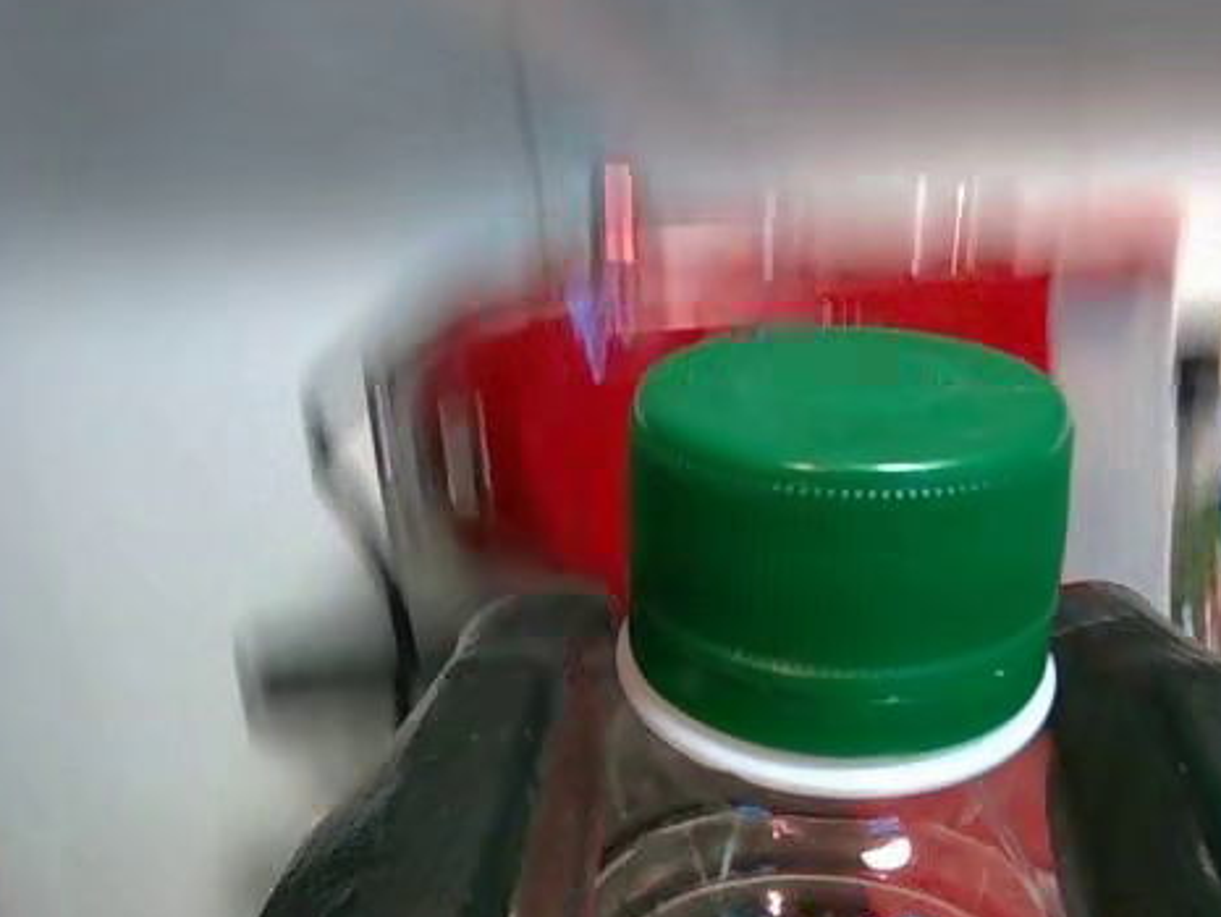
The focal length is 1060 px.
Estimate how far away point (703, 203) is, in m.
0.504
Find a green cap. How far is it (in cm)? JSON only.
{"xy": [842, 538], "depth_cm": 6.2}
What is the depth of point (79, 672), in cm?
46.1
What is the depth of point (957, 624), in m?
0.065
